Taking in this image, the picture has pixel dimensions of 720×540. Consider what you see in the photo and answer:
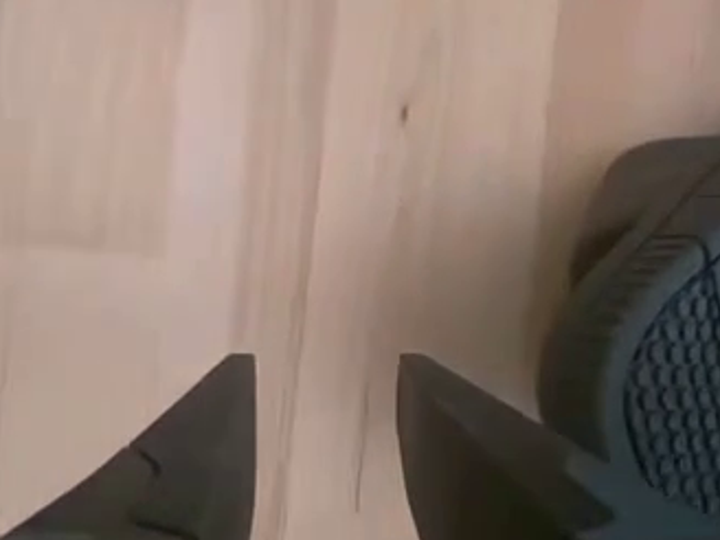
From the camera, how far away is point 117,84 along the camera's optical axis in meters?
0.188

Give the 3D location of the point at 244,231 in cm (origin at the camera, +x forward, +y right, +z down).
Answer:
(21.1, -3.5, -1.2)

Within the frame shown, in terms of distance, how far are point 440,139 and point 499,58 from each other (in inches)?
1.57

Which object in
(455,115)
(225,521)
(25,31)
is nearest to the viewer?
(225,521)

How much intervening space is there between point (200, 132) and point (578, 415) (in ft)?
0.414

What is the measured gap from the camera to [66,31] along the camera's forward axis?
0.181 metres

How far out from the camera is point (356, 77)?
0.751ft

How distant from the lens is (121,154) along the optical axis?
19.0 centimetres

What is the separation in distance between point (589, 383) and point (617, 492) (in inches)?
4.49

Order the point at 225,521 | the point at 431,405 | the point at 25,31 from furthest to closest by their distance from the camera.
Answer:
the point at 25,31 → the point at 431,405 → the point at 225,521

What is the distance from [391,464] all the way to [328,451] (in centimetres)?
2.6

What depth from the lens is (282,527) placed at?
0.223 m

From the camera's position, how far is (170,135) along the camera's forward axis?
197 millimetres

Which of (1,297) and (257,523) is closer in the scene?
(1,297)

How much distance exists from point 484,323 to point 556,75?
97 mm

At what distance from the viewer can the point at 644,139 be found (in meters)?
0.304

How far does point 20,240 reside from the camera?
0.177 m

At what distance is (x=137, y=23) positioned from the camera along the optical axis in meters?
0.190

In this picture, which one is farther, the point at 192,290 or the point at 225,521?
the point at 192,290

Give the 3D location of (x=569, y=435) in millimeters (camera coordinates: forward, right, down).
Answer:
(184, 51, 41)

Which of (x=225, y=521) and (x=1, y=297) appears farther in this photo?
(x=1, y=297)

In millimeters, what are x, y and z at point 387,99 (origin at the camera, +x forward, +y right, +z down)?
(235, 8, -56)

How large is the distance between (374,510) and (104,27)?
17.4 cm
